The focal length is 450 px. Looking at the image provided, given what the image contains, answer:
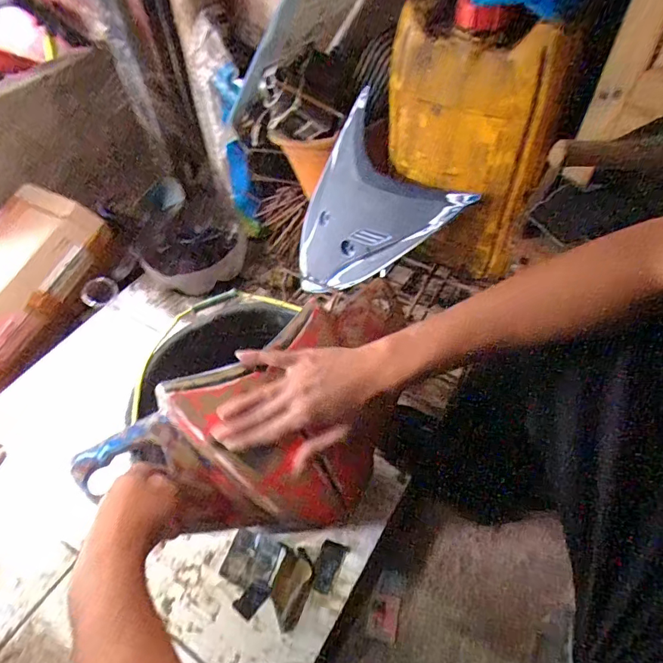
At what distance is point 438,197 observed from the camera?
0.679 metres

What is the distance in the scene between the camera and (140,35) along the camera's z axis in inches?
39.62

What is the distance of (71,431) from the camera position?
887 millimetres

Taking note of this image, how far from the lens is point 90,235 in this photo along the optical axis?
1.045 m

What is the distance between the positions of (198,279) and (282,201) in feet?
0.893

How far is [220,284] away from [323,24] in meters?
0.576

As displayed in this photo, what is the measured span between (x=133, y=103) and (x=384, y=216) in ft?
2.596

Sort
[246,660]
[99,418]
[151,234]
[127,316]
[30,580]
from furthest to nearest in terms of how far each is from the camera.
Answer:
[151,234] > [127,316] > [99,418] > [30,580] > [246,660]

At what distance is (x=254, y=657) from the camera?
658mm

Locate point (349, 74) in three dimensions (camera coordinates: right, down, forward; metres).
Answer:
(0.034, -0.492, 0.872)

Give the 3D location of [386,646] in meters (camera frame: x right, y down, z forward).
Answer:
(0.082, 0.469, 0.677)

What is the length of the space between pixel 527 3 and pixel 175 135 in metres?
0.919

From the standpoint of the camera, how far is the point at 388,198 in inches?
27.58

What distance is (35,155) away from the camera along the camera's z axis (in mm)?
1172

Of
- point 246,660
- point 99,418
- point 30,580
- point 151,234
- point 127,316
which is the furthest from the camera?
point 151,234

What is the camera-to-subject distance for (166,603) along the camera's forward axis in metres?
0.711

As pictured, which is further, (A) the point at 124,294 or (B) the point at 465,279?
(A) the point at 124,294

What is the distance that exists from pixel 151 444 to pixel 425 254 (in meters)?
0.517

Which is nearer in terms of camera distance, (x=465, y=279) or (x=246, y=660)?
(x=246, y=660)

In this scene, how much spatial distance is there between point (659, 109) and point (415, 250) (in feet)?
1.175

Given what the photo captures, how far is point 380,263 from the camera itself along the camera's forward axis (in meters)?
0.763

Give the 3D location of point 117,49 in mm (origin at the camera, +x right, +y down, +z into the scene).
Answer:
(-476, -628, 1013)

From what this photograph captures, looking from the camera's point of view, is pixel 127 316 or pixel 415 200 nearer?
pixel 415 200
